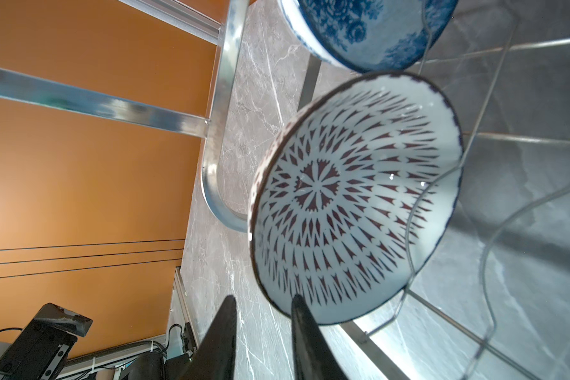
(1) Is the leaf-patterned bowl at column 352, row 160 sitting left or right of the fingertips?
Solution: Going by the photo, right.
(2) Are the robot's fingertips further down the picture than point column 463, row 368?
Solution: No.
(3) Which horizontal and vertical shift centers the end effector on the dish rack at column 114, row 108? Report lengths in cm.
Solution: Just 8.1 centimetres to the left and 7.1 centimetres up.
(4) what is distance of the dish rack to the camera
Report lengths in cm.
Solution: It's about 11.5 centimetres away.
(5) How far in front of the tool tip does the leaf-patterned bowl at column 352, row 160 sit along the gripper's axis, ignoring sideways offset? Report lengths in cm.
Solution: 6.5 centimetres along the approach axis.
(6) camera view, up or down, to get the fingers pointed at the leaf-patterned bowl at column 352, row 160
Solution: The gripper should go up.
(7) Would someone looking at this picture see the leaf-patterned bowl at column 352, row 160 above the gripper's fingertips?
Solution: Yes.
